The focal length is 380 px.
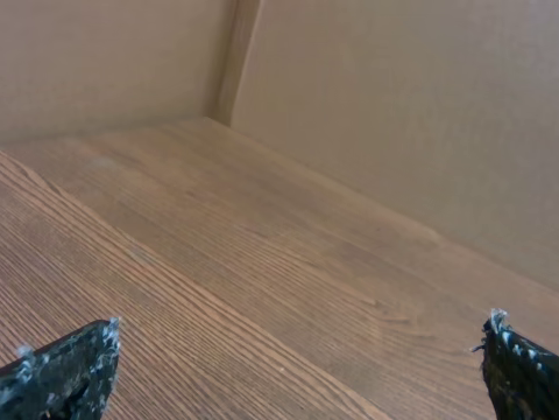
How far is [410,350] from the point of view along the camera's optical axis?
1.155 ft

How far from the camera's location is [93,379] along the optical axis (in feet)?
0.290

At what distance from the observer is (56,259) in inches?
13.63

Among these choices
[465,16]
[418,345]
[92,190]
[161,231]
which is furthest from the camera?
[465,16]

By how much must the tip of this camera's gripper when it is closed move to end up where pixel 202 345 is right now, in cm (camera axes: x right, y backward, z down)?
(-6.7, -20.8, 7.3)

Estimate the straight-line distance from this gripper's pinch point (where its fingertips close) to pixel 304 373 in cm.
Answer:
23.0

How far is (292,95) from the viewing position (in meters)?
0.663

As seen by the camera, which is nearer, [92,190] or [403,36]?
[92,190]

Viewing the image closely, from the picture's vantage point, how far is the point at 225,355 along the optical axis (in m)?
0.300

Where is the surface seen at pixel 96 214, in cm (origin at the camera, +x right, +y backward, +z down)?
(-19.5, -41.7, 0.4)

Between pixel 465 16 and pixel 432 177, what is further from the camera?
pixel 432 177

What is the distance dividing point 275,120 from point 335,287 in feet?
1.263

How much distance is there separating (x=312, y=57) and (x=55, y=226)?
45.5cm

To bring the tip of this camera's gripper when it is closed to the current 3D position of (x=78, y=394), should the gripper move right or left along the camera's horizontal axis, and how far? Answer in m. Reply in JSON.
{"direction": "left", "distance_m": 0.049}

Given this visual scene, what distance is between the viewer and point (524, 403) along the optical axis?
7.7cm

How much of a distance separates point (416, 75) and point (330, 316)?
38.7cm

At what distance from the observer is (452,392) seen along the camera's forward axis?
1.047 feet

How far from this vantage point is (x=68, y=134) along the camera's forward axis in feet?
1.903

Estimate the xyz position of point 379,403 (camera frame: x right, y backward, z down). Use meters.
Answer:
(0.079, -0.295, 0.154)

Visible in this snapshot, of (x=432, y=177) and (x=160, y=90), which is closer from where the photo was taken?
(x=432, y=177)

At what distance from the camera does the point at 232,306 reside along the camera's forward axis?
34.9 cm

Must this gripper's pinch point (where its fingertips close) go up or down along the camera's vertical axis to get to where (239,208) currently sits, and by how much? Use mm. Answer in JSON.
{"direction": "up", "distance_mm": 36}

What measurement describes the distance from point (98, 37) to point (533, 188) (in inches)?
25.61

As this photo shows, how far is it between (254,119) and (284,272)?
394mm

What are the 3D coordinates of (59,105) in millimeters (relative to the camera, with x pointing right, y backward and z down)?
(-308, -551, -147)

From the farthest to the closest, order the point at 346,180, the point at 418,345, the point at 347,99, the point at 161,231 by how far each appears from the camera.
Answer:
the point at 346,180, the point at 347,99, the point at 161,231, the point at 418,345

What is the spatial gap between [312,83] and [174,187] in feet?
0.977
